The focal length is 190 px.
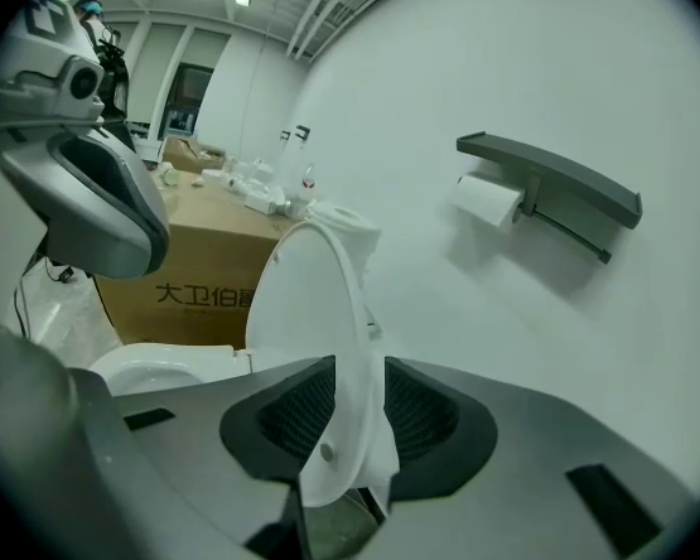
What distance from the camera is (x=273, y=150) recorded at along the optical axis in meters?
2.686

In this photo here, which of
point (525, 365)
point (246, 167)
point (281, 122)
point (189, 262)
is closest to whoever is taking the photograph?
point (525, 365)

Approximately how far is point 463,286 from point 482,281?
1.52 inches

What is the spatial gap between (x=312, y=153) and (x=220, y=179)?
0.665 metres

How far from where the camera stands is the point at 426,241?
0.403 metres

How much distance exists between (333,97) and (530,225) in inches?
56.99

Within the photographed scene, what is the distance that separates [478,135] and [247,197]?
735mm

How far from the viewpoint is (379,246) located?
536mm

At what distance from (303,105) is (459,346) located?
2.759m

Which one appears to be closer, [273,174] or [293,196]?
[293,196]

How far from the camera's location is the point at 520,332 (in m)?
0.237

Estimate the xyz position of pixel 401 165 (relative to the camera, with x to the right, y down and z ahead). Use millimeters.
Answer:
(144, -320, 469)

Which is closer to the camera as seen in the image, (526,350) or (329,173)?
(526,350)

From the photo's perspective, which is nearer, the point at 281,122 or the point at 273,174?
the point at 273,174

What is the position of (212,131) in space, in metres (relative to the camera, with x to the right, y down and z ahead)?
(-2.295, -2.360, 2.213)

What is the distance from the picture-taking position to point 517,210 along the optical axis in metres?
0.212

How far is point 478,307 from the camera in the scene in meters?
0.301

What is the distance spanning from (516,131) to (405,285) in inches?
15.77

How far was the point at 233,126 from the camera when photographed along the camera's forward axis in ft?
7.549

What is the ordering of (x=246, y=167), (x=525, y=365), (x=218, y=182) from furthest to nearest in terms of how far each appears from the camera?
(x=246, y=167) → (x=218, y=182) → (x=525, y=365)

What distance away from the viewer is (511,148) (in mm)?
186

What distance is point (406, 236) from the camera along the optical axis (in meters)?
0.452

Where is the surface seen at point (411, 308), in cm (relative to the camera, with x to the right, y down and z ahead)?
(14.3, 6.7, 42.9)
